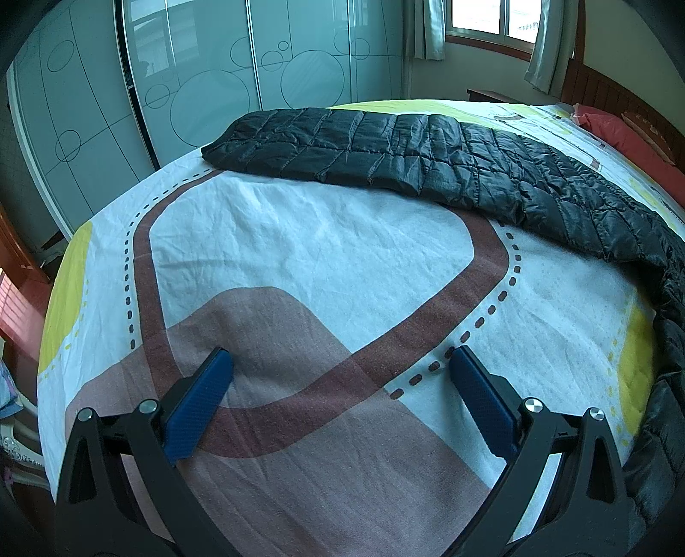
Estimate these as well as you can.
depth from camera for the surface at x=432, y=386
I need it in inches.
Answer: 3.9 inches.
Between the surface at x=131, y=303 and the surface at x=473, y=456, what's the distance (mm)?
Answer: 202 millimeters.
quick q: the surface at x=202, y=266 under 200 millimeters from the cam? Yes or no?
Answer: Yes.
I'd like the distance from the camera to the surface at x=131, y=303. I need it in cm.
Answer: 12.8 centimeters.
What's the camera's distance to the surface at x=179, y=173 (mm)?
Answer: 236 millimeters.
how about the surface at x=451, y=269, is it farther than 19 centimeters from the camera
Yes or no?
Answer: No.
